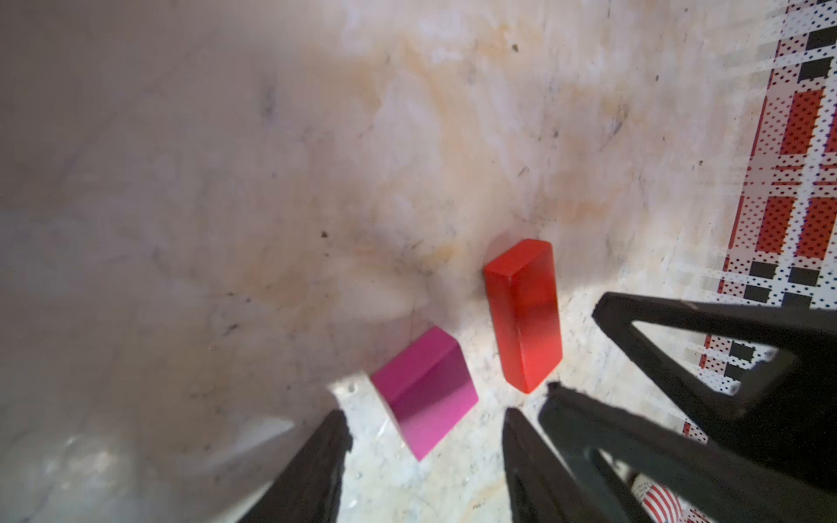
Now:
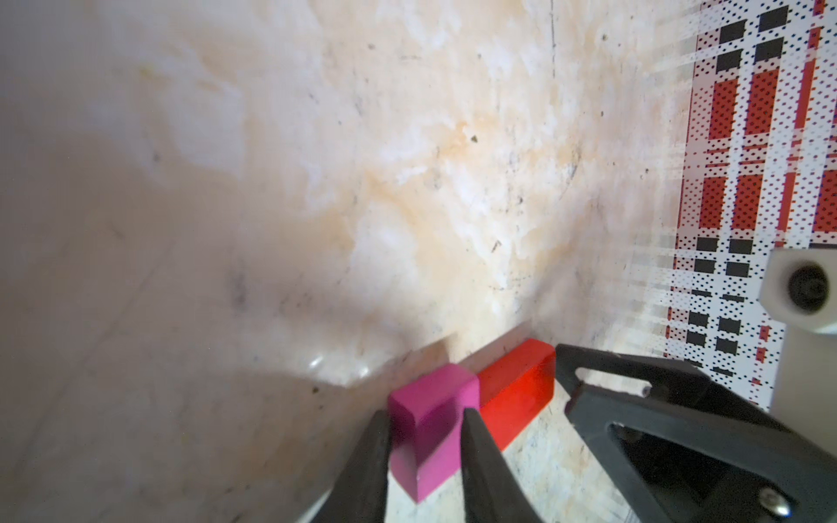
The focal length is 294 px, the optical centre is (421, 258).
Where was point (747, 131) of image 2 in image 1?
[828, 148]
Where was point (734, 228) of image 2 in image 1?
[798, 255]
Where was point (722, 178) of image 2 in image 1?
[790, 198]
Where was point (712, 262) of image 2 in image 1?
[766, 290]
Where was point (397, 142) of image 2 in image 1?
[436, 17]
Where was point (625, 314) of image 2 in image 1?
hidden
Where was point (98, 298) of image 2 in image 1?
[146, 51]
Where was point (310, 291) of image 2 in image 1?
[333, 132]
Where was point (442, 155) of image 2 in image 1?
[480, 50]
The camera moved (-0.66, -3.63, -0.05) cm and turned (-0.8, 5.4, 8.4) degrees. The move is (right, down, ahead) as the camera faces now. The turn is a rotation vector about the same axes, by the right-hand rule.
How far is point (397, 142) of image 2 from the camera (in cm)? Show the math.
Match in image 1: (436, 17)
Lens distortion: small, but non-square pixels can throw off triangulation
Estimated depth ≈ 8.8 cm
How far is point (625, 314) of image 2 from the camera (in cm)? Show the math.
Match in image 1: hidden, so can't triangulate
Estimated depth ≈ 27.9 cm
